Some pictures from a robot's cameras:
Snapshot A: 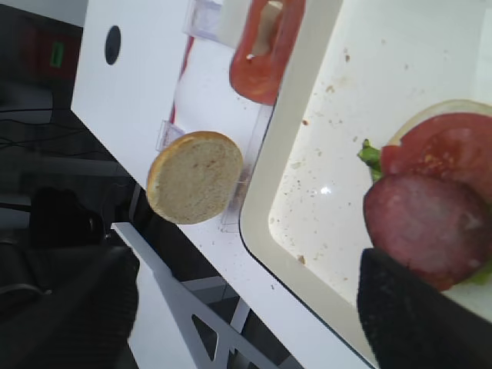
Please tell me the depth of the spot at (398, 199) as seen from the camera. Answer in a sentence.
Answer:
The distance from the camera to the spot at (398, 199) is 18.5 centimeters.
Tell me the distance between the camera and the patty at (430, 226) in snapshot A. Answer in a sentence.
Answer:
Relative to the camera, the patty at (430, 226) in snapshot A sits at a depth of 17.6 centimeters.
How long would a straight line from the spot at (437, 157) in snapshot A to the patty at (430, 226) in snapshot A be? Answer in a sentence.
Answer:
distance from the spot at (437, 157) in snapshot A to the patty at (430, 226) in snapshot A is roughly 3.3 centimeters
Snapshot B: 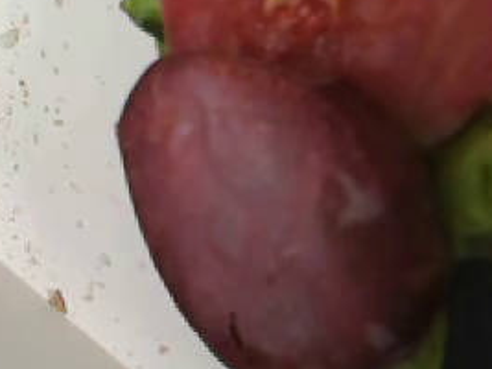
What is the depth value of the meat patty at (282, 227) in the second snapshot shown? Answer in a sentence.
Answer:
From where the picture was taken, the meat patty at (282, 227) in the second snapshot shown is about 13.3 centimeters away.
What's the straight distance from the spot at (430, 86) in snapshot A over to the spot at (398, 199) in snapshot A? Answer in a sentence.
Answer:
Taking depth into account, the spot at (430, 86) in snapshot A and the spot at (398, 199) in snapshot A are 7.5 centimeters apart.
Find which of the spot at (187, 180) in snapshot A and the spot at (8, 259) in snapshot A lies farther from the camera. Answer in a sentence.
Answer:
Between the spot at (187, 180) in snapshot A and the spot at (8, 259) in snapshot A, the more distant from the lens is the spot at (8, 259) in snapshot A.
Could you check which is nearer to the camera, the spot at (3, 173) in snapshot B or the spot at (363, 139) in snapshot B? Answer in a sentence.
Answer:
Comparing the spot at (3, 173) in snapshot B with the spot at (363, 139) in snapshot B, the nearer to the camera is the spot at (363, 139) in snapshot B.
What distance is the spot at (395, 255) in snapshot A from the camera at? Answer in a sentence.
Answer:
In camera coordinates, the spot at (395, 255) in snapshot A has a depth of 19.0 centimeters.
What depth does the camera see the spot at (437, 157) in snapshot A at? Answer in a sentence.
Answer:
The distance between the camera and the spot at (437, 157) in snapshot A comes out to 18.3 centimeters.
